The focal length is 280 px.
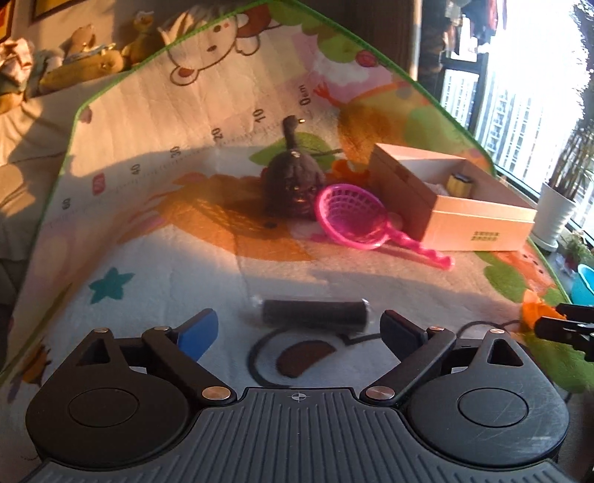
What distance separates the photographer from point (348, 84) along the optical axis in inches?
19.22

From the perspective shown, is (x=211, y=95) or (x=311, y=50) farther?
(x=211, y=95)

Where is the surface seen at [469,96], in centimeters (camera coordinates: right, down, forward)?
(189.0, -163.3, 229.3)

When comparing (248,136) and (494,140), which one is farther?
(494,140)

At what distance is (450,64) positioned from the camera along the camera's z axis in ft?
7.76

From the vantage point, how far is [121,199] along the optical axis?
0.50 metres

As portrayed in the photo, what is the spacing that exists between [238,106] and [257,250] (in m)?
0.41

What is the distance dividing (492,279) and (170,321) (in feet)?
1.08

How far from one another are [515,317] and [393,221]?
17.6 cm

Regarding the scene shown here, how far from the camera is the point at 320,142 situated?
0.53m

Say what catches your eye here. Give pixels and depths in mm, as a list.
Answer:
- pink toy strainer [356, 219]: 301 mm
- black wrapped roll [313, 312]: 196 mm
- small yellow jar [460, 184]: 403 mm
- dark plush cat [293, 182]: 286 mm
- open pink cardboard box [468, 219]: 271 mm

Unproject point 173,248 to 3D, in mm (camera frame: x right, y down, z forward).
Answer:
(-118, 3, 246)

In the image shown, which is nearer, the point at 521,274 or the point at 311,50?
the point at 521,274

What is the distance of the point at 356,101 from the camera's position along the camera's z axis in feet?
1.64

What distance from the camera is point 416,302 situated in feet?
0.75

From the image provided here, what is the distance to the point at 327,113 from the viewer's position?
0.52m

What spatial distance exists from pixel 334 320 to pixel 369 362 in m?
0.04

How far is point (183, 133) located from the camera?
552 millimetres
